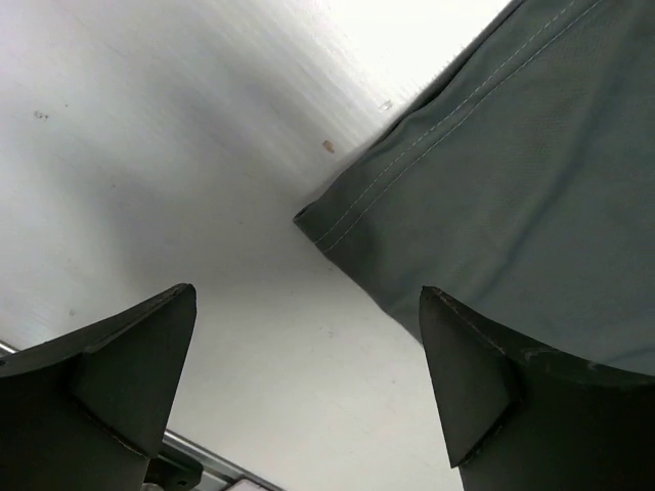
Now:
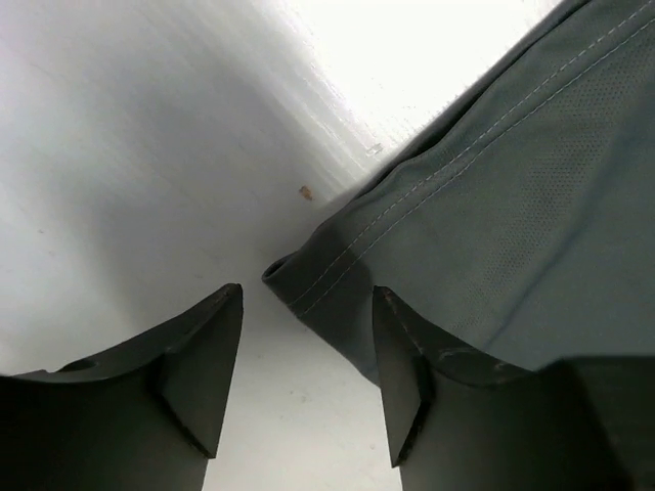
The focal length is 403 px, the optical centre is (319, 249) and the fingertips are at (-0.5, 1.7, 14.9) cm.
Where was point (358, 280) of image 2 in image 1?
[375, 220]
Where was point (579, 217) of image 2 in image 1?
[571, 160]
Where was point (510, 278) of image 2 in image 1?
[510, 219]
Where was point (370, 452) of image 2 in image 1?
[392, 386]
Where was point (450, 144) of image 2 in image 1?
[449, 97]
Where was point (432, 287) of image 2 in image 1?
[441, 228]
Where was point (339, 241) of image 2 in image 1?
[357, 187]
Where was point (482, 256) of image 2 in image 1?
[484, 198]
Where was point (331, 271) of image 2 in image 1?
[350, 213]
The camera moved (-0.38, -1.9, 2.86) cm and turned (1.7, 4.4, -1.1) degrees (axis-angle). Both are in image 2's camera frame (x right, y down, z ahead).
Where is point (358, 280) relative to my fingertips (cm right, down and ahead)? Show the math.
Match in image 1: (375, 220)
Lens distortion: small
With the camera's turn undone = (375, 220) rotated by (-1.7, -4.4, 1.1) degrees = (344, 233)
Parallax in y = 233 - 280 = -47 px
Pixels from centre = 233 - 249 = -16 px
Depth = (focal length * move down - pixels from centre * move ahead) / parallax = (403 * (-1.9) - (-16) * 2.86) / (-47) = (-765.7 - (-45.76)) / (-47) = -719.94 / (-47) = 15.3 cm
Right of the camera = (x - centre x) * depth / focal length = (358 - 319) * 15.3 / 403 = 1.5 cm
Down from the camera = (y - centre y) * depth / focal length = (280 - 249) * 15.3 / 403 = 1.2 cm
Offset = (right, down, depth) - fingertips = (1.5, 1.2, 15.3) - (-0.5, 1.7, 14.9) = (2.0, -0.5, 0.4) cm
Would the fingertips close on that exact spot? maybe
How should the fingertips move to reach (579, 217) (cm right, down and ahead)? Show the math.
Match in image 1: (571, 160)
Lens distortion: small
With the camera's turn undone = (571, 160) rotated by (-1.7, -4.4, 1.1) degrees = (530, 180)
Parallax in x = 530 - 579 = -49 px
Pixels from centre = 530 - 319 = 211 px
Depth = (focal length * move right - pixels from centre * move ahead) / parallax = (403 * (-0.38) - 211 * 2.86) / (-49) = (-153.14 - 603.46) / (-49) = -756.6 / (-49) = 15.4 cm
Right of the camera: about 10.1 cm
Down from the camera: about -1.2 cm
Offset = (right, down, depth) - fingertips = (10.1, -1.2, 15.4) - (-0.5, 1.7, 14.9) = (10.6, -2.9, 0.5) cm
Would the fingertips close on that exact spot? no
